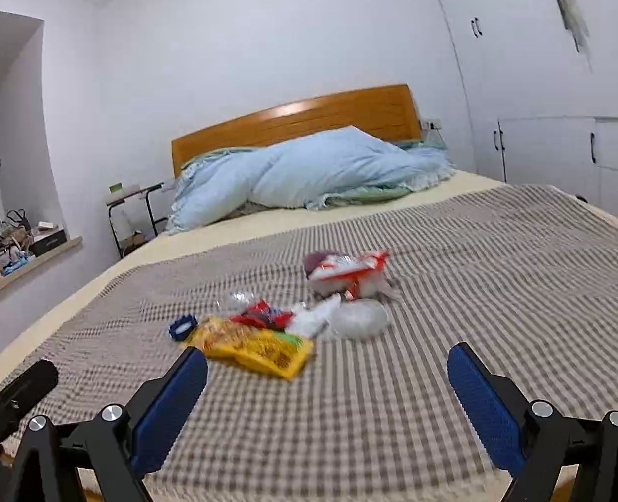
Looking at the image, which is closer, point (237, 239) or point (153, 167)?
point (237, 239)

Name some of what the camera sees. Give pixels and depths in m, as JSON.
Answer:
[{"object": "small side table", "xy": [133, 194], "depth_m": 1.922}, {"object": "yellow bag", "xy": [256, 343], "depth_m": 0.368}]

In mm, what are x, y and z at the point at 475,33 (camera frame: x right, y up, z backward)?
(1006, 1374, -1341)

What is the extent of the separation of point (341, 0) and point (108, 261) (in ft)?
8.223

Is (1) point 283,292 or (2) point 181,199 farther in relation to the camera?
(2) point 181,199

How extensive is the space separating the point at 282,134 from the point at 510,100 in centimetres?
144.3

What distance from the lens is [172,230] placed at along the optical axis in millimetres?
1595

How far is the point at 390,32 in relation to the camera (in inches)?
67.96

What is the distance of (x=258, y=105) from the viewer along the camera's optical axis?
196.5 cm

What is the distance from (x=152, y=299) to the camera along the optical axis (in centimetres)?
66.2

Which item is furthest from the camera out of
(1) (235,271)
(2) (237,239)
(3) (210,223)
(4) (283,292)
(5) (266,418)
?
(3) (210,223)

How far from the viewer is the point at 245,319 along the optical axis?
1.456ft

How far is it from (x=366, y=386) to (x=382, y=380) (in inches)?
0.68

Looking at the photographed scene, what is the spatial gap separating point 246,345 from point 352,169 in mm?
929

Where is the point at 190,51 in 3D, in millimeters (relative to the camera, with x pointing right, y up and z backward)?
(-921, 1523, -1854)

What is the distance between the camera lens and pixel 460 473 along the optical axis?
0.167 m

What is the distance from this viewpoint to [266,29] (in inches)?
70.40

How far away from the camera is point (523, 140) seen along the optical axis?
1276mm
